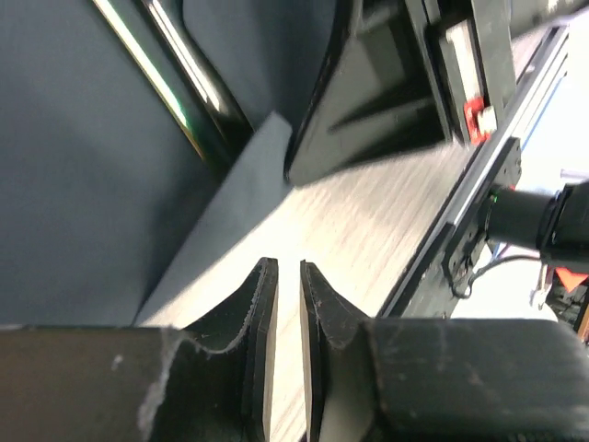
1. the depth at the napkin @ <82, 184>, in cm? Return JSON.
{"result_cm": 13.3}
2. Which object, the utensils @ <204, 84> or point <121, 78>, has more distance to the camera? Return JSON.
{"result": "utensils @ <204, 84>"}
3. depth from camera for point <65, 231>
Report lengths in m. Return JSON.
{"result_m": 0.133}
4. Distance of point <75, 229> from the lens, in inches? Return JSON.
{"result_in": 5.3}
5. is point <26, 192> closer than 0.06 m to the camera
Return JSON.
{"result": false}
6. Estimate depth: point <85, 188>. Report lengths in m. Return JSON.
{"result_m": 0.134}
